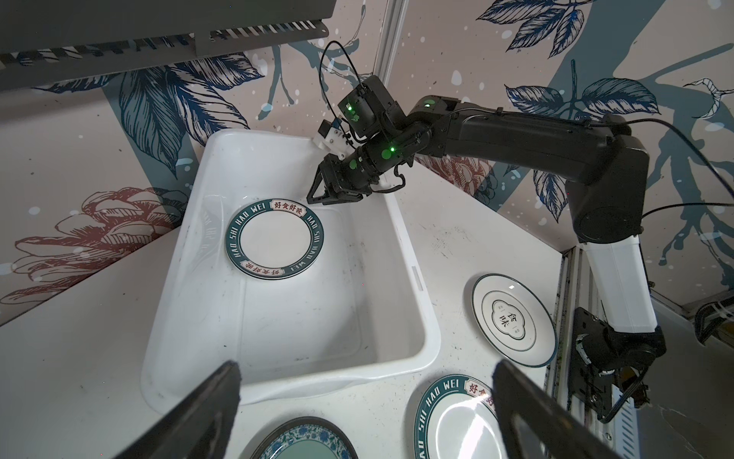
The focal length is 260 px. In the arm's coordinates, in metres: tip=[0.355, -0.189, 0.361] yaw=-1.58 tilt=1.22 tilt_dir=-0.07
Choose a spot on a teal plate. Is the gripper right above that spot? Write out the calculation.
Teal plate: at (307, 438)
Spot straight below the gripper: (315, 453)
Offset right in the picture ≈ -0.012 m
Offset up in the picture ≈ 0.013 m
Picture right, in the arm's axes = (cos(yaw), sin(yaw)) = (cos(-1.58), sin(-1.58)) = (-0.009, -1.000)
Picture up, in the arm's axes = (-sin(yaw), cos(yaw)) = (1.000, -0.009)
Move = offset right × picture right + offset up × picture up = -0.012 × (-0.009, -1.000) + 0.013 × (1.000, -0.009) = (0.013, 0.012) m
Goal = tip + move = (0.355, -0.189) + (0.013, 0.012) = (0.368, -0.177) m
Length of the move = √(0.013² + 0.012²) = 0.018 m
Lined up (within 0.02 m)? 0.018 < 0.02, so yes
